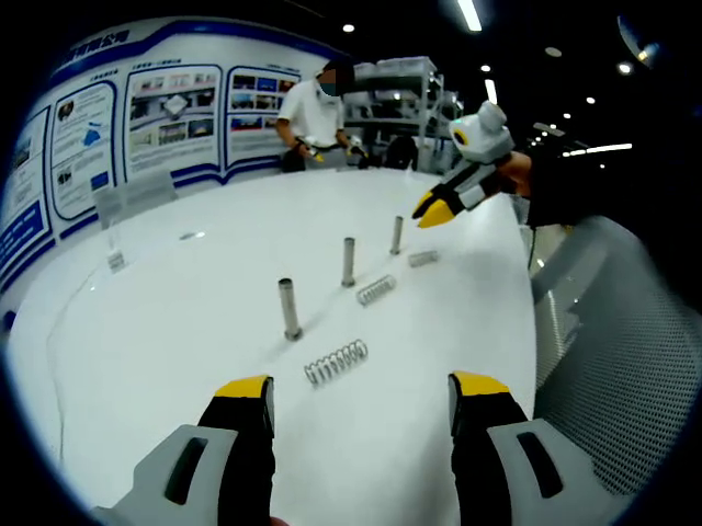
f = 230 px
**Question:** What is the depth value of point x=203, y=213, in centimeters? Reply in plain English.
**Answer:** Looks like 54.2 cm.

**Question:** Is it point x=256, y=397 or the table at x=318, y=208 that's farther from the camera? Reply in plain English.
**Answer:** I'd go with the table at x=318, y=208.

**Question:** Tell me the distance between point x=396, y=315 and point x=291, y=352. (in centimeters) Reply in plain English.
**Answer:** 11.2 cm or so.

